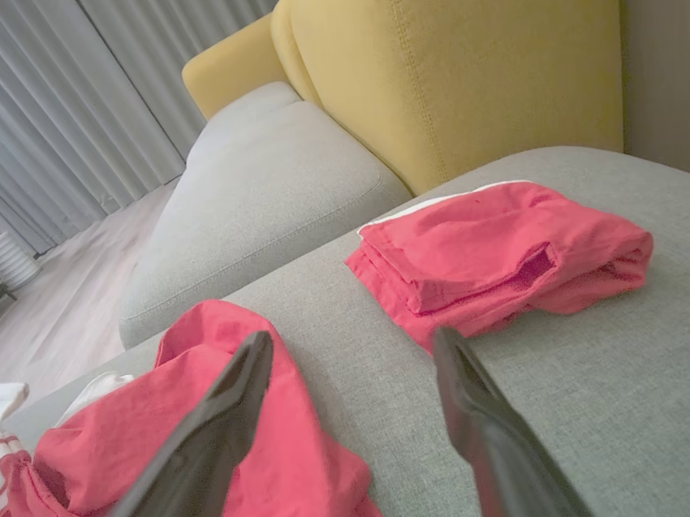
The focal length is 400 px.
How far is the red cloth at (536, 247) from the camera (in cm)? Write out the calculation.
True span ≈ 16.1 cm
Edges: (371, 292), (631, 222)
Apparent span = sqrt((631 - 371)^2 + (292 - 222)^2) = 269 px
Distance from the camera = focal length * true span / apparent span = 400 * 16.1 / 269 = 23.9 cm
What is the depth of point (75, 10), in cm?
279.4
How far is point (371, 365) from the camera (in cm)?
27.3
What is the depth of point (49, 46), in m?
2.871
